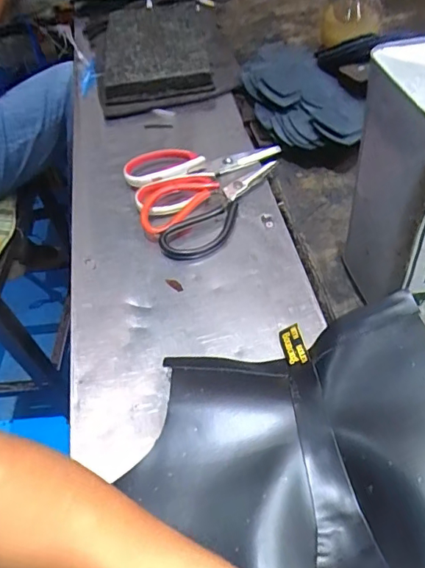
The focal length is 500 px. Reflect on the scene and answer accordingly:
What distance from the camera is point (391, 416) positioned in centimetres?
37.3

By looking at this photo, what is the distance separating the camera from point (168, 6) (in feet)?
2.65

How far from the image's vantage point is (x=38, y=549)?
0.24 m

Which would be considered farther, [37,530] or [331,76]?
[331,76]

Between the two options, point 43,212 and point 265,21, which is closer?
point 265,21

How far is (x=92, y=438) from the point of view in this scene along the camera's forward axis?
1.392 feet

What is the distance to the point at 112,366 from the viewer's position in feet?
1.56

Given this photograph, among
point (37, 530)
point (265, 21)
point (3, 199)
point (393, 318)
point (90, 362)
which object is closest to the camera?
point (37, 530)

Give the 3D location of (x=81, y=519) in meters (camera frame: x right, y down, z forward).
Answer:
(-0.065, 0.118, 0.252)

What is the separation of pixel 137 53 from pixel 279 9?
29.1cm

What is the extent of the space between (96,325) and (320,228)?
0.27m

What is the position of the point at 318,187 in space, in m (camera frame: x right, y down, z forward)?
(0.130, -0.117, 0.608)

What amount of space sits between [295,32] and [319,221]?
0.44 metres

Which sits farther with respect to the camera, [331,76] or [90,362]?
[331,76]

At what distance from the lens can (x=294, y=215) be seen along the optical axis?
0.59m

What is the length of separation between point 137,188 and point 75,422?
302 millimetres

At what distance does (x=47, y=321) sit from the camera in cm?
169.5

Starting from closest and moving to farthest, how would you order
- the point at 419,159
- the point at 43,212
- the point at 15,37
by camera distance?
1. the point at 419,159
2. the point at 15,37
3. the point at 43,212

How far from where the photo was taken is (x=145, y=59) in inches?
29.50

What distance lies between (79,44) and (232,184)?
53.1 centimetres

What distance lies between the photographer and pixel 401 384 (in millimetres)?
385

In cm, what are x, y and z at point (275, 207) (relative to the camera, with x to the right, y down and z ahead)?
(7.4, -8.9, 58.6)

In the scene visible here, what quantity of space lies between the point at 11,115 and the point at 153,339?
0.63 meters
